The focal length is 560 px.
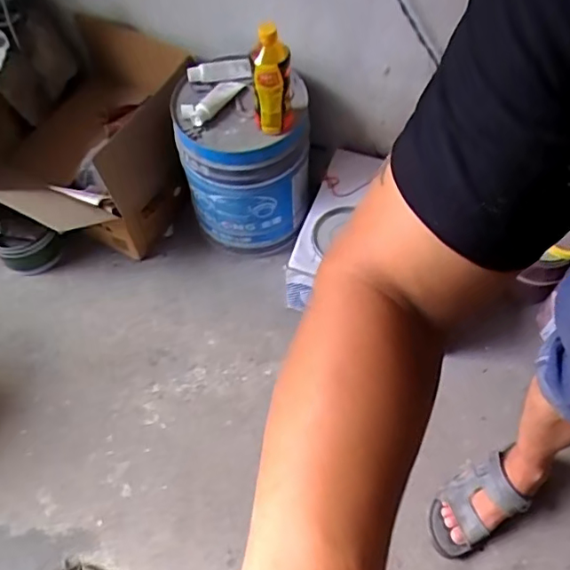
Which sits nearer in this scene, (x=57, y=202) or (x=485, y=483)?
(x=485, y=483)

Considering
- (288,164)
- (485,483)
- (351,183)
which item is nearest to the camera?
(485,483)

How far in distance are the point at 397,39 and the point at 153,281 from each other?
2.285ft

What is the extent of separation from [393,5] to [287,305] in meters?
0.626

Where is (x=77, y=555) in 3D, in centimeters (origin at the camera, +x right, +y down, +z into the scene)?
(-36.1, 47.0, 97.7)

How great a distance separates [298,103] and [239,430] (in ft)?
2.080

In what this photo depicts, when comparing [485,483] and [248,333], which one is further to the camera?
[248,333]

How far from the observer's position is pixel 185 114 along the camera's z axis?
39.56 inches

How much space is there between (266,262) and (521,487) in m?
0.677

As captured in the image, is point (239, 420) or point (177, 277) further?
point (177, 277)

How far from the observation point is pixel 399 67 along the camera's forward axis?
3.620 ft

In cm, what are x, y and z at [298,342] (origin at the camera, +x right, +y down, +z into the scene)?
(0.8, 3.3, 32.3)

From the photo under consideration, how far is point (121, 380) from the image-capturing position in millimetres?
1147

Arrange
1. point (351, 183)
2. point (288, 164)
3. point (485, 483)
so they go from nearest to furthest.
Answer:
point (485, 483), point (288, 164), point (351, 183)

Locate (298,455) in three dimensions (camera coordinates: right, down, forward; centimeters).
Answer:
(0.6, 8.0, 26.1)

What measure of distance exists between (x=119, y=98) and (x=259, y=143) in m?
0.349

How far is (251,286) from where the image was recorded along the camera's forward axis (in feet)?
4.060

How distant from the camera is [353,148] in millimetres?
1261

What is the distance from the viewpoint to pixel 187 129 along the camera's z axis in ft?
3.345

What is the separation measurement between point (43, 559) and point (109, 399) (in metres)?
0.297

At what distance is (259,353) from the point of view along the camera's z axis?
3.938 feet

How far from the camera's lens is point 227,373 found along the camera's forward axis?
115.2 cm

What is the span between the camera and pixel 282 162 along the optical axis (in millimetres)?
1050
